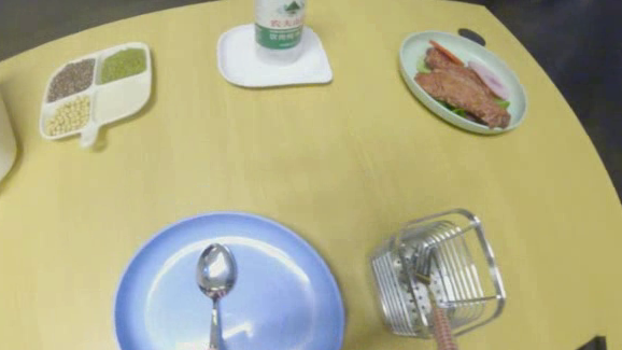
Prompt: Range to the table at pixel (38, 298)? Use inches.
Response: 10.7

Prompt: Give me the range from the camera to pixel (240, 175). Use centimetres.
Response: 37.5

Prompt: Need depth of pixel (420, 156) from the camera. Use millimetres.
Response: 419

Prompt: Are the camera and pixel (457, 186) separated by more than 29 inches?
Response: No.

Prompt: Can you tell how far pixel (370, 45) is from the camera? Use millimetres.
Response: 516

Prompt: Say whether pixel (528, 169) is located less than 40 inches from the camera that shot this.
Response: Yes.

